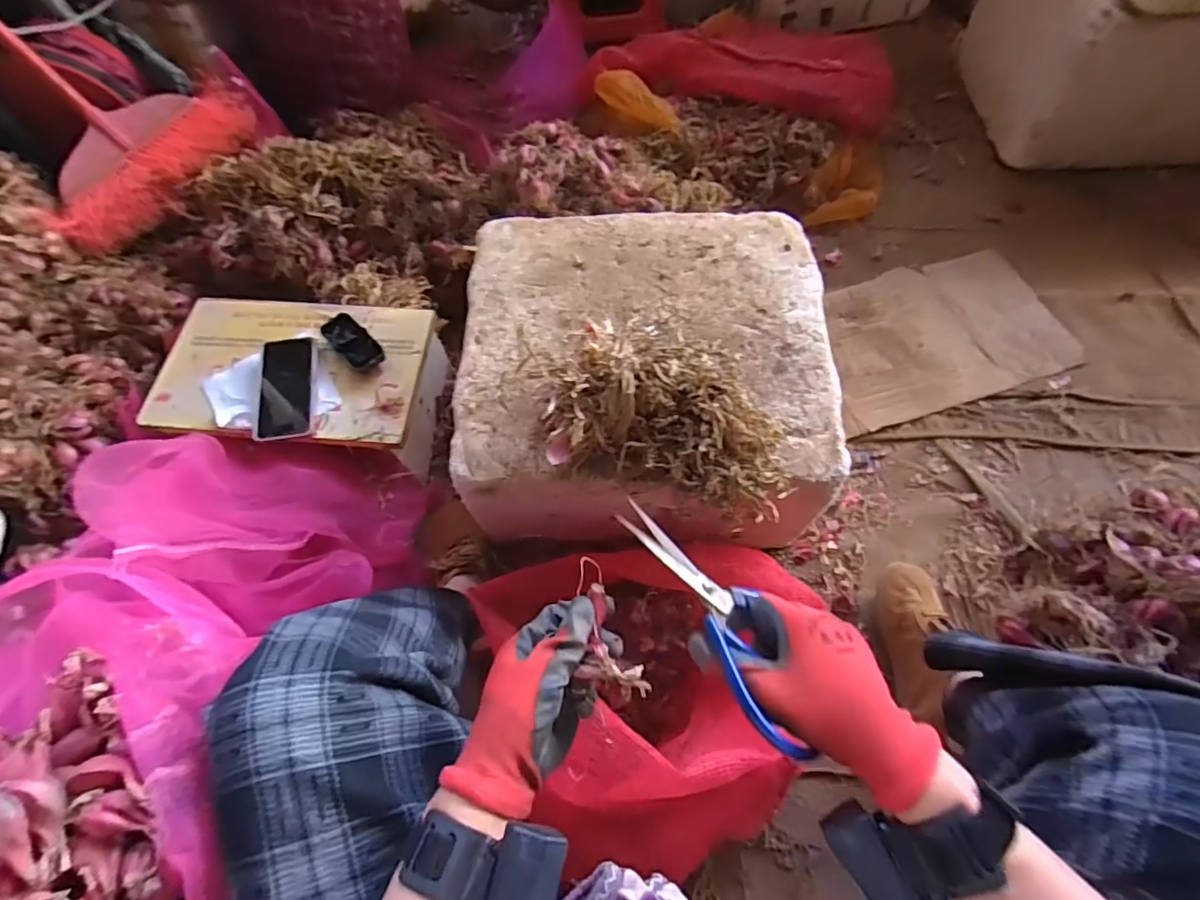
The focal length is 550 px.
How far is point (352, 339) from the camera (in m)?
0.791
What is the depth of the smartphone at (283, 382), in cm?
79.1
